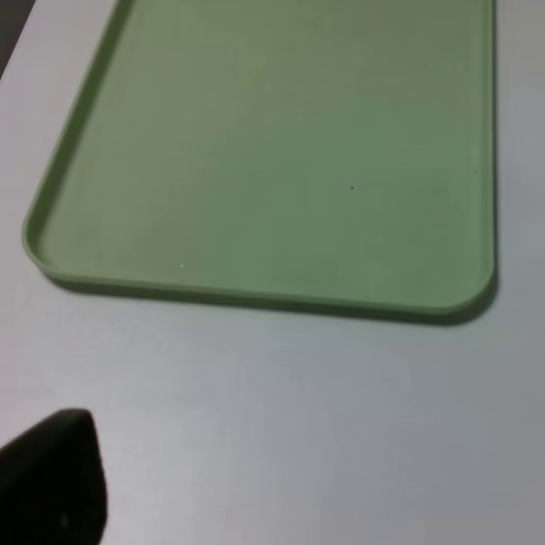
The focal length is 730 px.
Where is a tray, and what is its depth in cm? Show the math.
Pixel: (286, 139)
Edges: (54, 153), (495, 153)
Span in the image = 495 - 54 = 441 px
Physical span ≈ 26.3 cm
Depth = focal length × physical span / span in the image = 730 × 26.3 / 441 = 43.5 cm
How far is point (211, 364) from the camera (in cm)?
36.8
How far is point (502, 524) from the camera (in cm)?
33.1
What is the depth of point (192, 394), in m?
0.36
